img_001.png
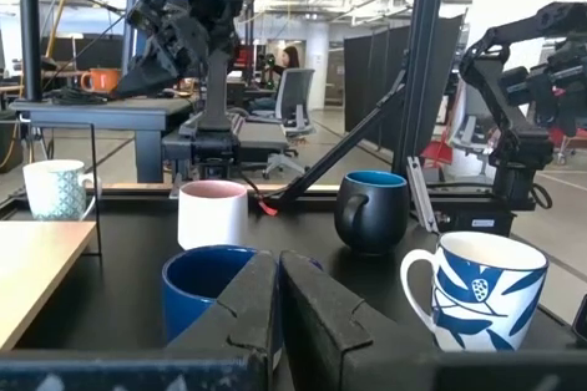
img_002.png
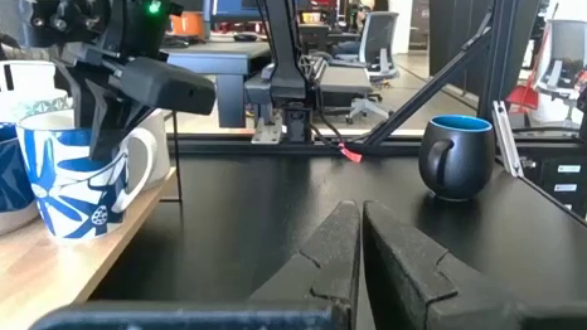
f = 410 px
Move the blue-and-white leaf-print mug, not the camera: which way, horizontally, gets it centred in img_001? left
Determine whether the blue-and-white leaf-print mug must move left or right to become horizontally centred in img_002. right
